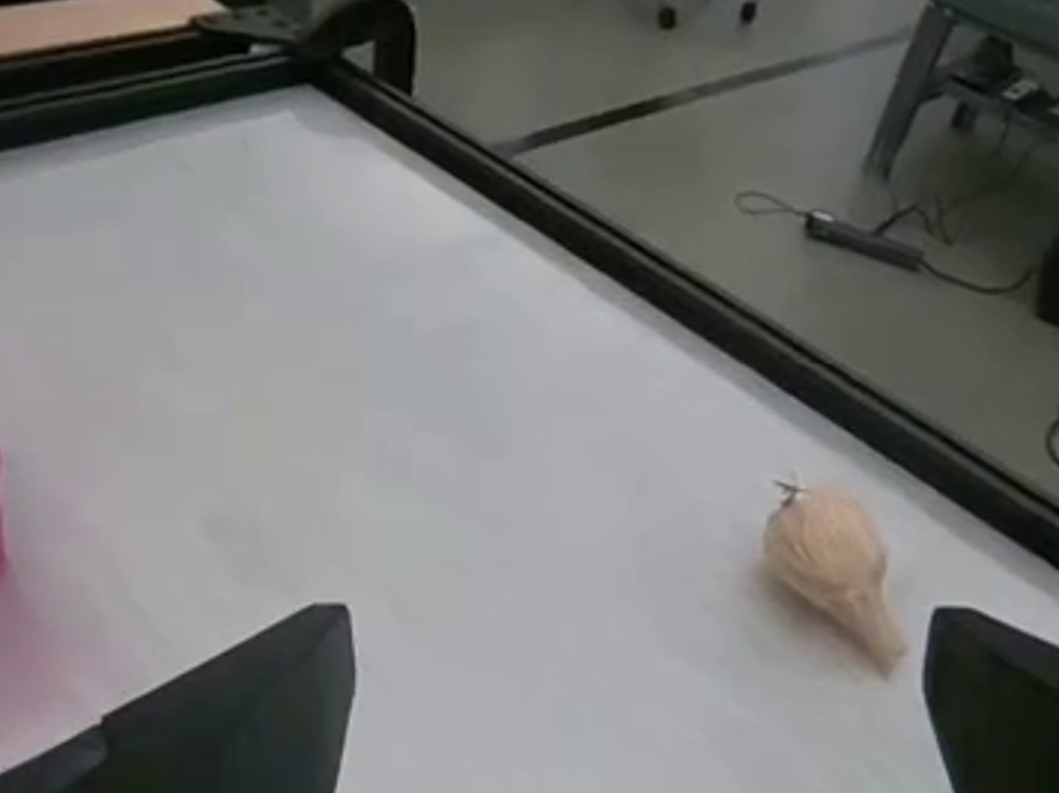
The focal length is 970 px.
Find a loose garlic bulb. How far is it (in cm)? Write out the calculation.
Location: (830, 564)
Endpoints: (809, 609), (875, 531)
Apparent size = √((875 − 809)² + (609 − 531)²) = 102 px
True size ≈ 3.7 cm
Depth = focal length × true size ÷ apparent size = 970 × 3.7 ÷ 102 = 35.2 cm
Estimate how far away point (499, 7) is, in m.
3.153
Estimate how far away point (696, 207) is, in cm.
242.0
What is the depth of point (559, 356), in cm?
46.4
